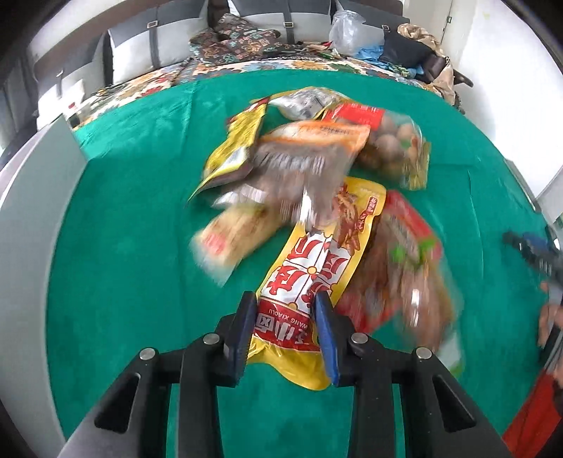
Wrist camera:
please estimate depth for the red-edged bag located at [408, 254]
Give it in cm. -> 14.3
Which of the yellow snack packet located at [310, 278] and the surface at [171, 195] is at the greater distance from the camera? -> surface at [171, 195]
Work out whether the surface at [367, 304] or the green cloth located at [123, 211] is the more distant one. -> green cloth located at [123, 211]
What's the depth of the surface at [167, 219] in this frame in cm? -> 17.0
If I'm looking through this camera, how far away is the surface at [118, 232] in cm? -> 16.1
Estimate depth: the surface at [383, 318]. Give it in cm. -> 13.4
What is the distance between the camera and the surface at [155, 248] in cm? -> 15.6
